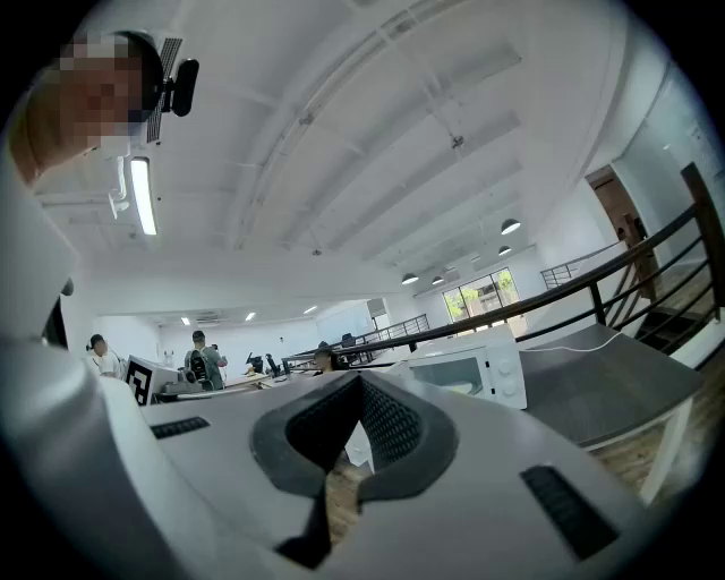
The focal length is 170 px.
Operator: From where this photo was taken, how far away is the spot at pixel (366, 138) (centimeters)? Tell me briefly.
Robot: In this image, the depth of the spot at pixel (366, 138) is roughly 219.6 centimeters.
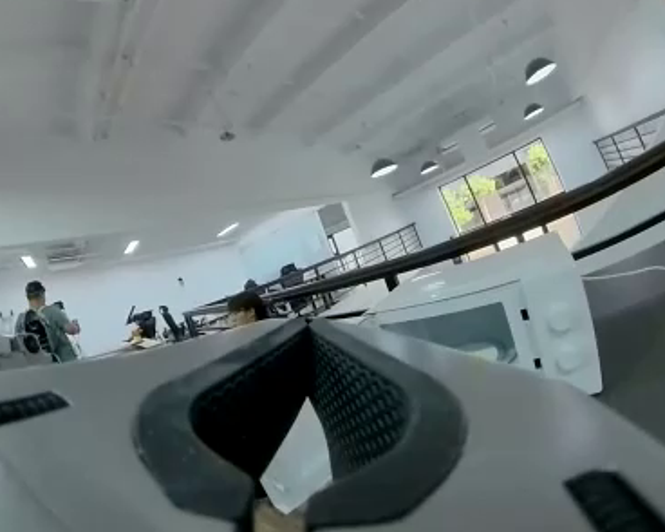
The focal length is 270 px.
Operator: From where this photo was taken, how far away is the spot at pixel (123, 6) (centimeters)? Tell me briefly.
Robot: In this image, the depth of the spot at pixel (123, 6) is roughly 124.6 centimeters.
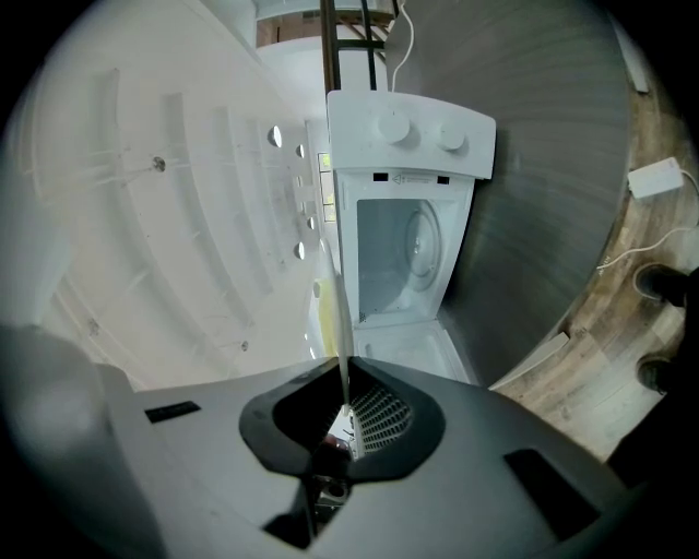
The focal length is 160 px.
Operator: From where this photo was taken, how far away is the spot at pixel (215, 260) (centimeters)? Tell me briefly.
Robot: In this image, the depth of the spot at pixel (215, 260) is roughly 311.9 centimeters.
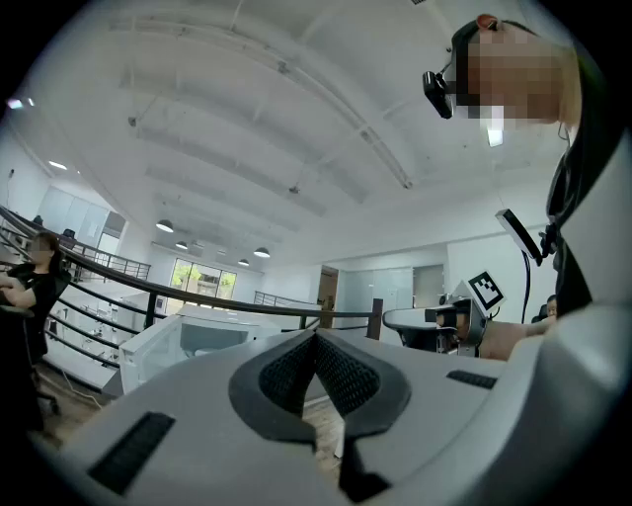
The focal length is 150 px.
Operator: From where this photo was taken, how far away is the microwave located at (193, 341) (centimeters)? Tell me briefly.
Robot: In this image, the depth of the microwave located at (193, 341) is roughly 57.0 centimeters.
